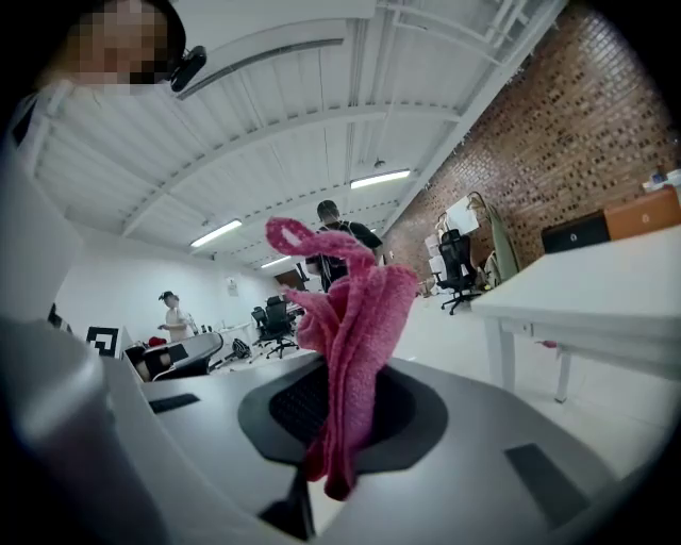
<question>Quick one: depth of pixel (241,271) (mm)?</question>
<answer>I'd say 4920 millimetres.</answer>
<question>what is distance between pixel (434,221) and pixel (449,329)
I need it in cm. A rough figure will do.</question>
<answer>It's about 260 centimetres.</answer>
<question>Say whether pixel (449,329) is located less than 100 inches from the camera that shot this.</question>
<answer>Yes.</answer>
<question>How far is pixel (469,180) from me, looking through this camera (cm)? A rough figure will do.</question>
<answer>I'd estimate 201 centimetres.</answer>
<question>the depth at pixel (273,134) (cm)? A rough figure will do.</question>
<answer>Roughly 141 centimetres from the viewpoint.</answer>
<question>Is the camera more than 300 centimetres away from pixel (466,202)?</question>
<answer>No.</answer>
